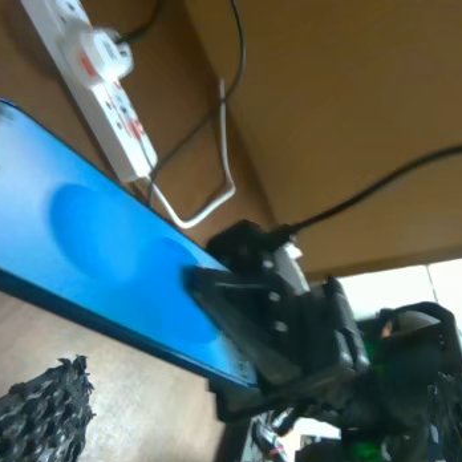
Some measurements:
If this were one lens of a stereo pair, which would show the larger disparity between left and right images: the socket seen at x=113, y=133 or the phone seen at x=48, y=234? the phone
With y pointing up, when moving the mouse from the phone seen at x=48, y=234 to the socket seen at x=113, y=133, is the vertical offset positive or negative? positive
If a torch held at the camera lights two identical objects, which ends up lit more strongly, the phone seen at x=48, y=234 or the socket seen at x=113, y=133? the phone
